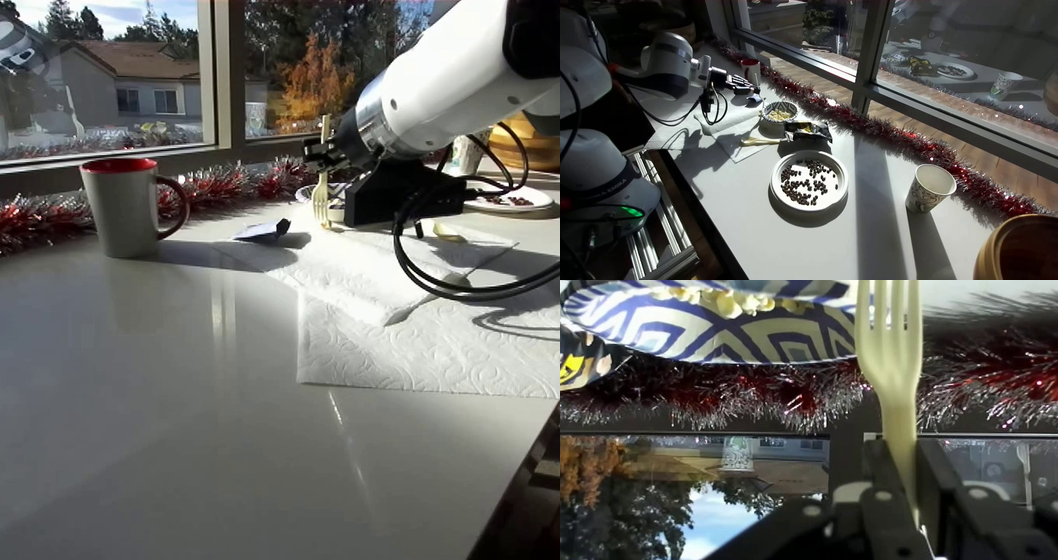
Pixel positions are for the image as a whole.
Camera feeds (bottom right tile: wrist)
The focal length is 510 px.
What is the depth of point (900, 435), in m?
0.16
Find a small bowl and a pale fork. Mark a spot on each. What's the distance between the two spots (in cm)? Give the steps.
Small bowl: pixel (704, 339), depth ≈ 27.8 cm
Pale fork: pixel (893, 356), depth ≈ 16.7 cm
Difference across the image ≈ 8.7 cm
Depth difference = 27.8 − 16.7 = 11.1 cm
Distance = √(difference across the image² + depth difference²) = √(8.7² + 11.1²) = 14.1 cm
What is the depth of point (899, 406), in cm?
16.5
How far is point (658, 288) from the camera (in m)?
0.17
